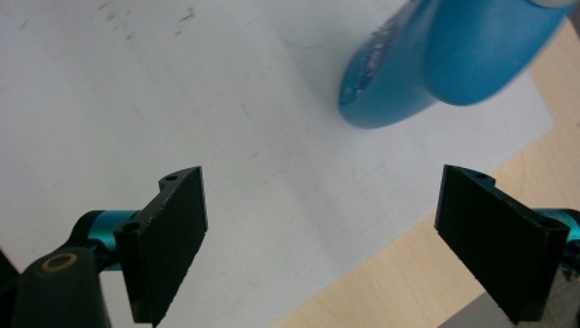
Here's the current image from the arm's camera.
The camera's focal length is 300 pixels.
camera range to the blue bottle at <443, 62> (centimeters) = 12.9
the point at <335, 175> range from camera (centimeters) = 28.1
the point at <141, 129> distance from the blue bottle at <443, 62> (centimeters) = 23.6
camera-to-point at <495, 238> distance (centimeters) = 7.6
